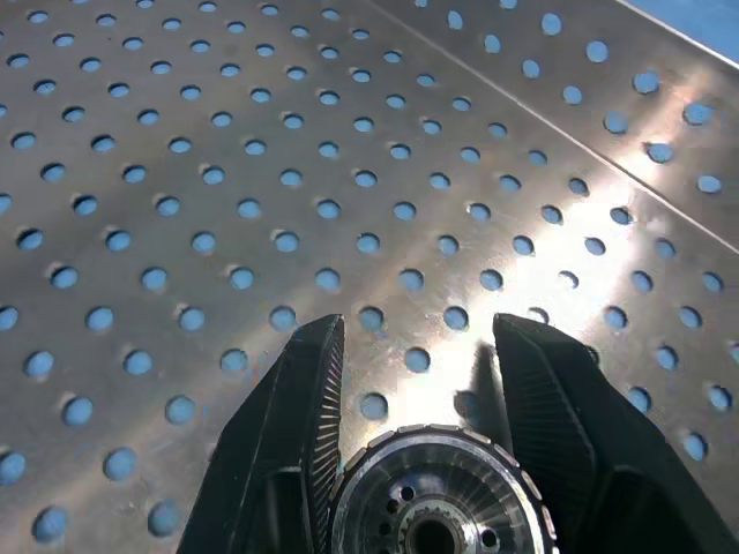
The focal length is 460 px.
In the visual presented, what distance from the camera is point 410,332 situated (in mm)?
117

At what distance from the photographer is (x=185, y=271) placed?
4.75 inches

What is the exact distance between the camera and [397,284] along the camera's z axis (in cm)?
12.3

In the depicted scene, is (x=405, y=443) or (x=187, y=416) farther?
(x=187, y=416)

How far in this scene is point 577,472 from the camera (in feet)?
0.215

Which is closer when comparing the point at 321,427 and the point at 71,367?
the point at 321,427

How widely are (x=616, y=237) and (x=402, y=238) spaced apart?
0.063m

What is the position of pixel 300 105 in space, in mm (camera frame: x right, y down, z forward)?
(-20, -56, 148)

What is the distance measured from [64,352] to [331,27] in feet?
0.447

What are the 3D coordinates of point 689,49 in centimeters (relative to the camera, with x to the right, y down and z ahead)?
(10.3, -7.2, 14.2)

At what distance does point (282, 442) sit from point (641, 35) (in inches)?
6.63

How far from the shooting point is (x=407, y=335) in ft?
0.382

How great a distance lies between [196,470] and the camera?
99mm

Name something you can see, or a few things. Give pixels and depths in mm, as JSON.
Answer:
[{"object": "roller", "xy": [438, 495], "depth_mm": 76}]

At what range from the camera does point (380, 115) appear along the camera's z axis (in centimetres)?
14.8

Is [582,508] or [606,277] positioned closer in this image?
[582,508]

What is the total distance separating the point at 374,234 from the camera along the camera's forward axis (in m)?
0.129
